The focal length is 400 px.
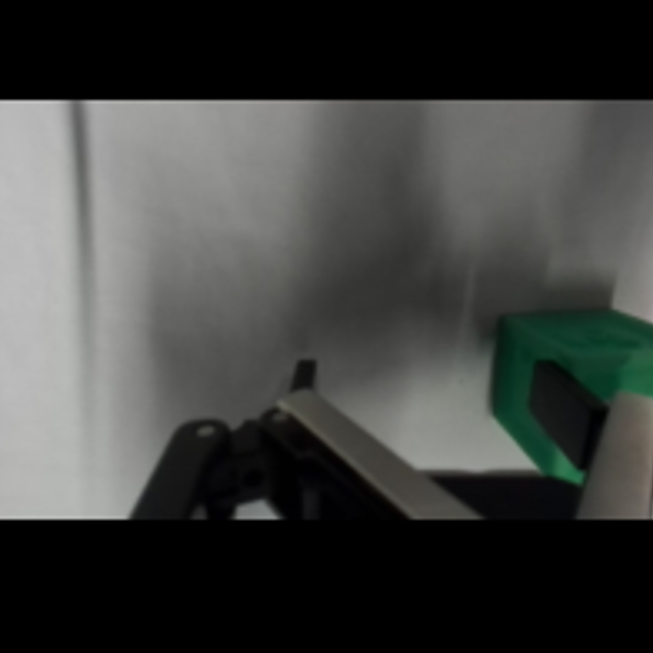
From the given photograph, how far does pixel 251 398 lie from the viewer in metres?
0.188

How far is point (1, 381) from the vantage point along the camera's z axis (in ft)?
0.588

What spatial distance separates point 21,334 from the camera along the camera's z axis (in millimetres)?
174

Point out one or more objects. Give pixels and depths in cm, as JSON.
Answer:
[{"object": "green block", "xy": [594, 374], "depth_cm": 13.4}]

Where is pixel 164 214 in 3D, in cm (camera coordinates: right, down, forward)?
(-6.4, -4.5, 16.3)

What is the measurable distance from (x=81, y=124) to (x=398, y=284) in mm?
137

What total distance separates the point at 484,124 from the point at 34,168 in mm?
176

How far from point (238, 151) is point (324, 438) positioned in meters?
0.119

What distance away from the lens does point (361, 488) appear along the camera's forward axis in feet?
0.268

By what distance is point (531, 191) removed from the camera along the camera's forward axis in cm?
16.7

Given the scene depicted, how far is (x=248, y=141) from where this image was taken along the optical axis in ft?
0.513

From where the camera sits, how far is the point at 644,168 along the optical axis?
167 mm

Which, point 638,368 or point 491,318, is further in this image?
point 491,318

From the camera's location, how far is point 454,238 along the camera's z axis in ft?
0.563

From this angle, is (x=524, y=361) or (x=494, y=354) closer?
(x=524, y=361)

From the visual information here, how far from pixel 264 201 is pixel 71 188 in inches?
2.88

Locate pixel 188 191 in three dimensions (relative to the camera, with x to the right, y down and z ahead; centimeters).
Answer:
(-5.5, -5.4, 16.1)
